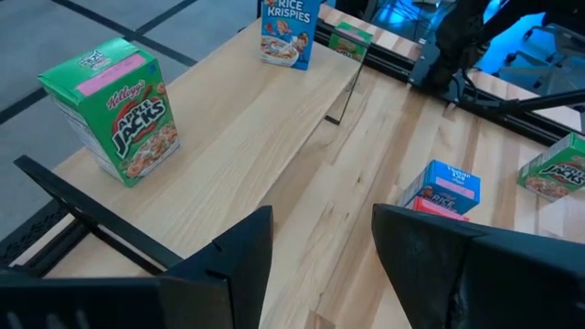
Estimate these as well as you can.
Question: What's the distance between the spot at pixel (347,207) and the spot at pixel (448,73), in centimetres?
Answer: about 41.0 cm

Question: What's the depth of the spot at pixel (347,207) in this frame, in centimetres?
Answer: about 50.5 cm

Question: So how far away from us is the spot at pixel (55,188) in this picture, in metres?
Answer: about 0.258 m

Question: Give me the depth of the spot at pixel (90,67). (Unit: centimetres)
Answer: about 21.8 cm

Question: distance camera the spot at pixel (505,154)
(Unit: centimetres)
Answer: about 64.5 cm

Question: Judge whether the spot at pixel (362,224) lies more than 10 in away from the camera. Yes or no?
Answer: yes

